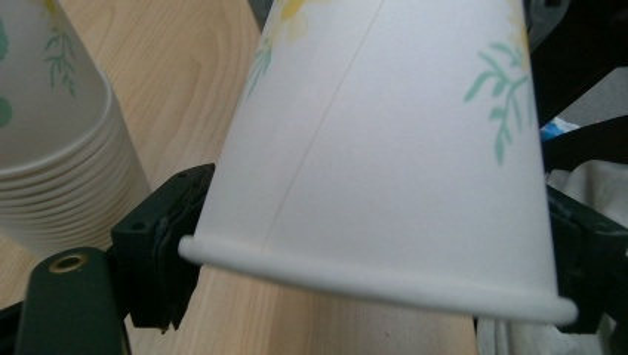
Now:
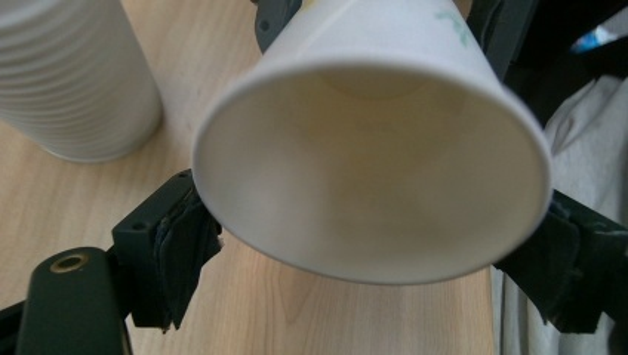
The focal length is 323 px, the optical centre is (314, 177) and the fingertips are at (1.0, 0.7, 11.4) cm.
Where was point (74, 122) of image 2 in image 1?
[75, 236]
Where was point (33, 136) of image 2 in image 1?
[32, 249]
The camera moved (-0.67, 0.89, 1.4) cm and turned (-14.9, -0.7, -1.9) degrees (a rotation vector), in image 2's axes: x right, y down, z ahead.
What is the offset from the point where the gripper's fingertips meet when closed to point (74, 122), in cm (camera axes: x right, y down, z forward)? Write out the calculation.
Match in image 1: (75, 236)
Lens distortion: small, but the parallax is too slight for a reliable depth
Depth by eye ≈ 14.4 cm
Right of the camera = (x − centre x) × depth ÷ focal length = (74 − 314) × 14.4 ÷ 323 = -10.7 cm
Down from the camera = (y − centre y) × depth ÷ focal length = (122 − 177) × 14.4 ÷ 323 = -2.5 cm
Offset = (right, down, depth) − fingertips = (-10.7, -2.5, 14.4) − (1.0, 0.7, 11.4) = (-11.7, -3.2, 3.0) cm
Between the fingers? no
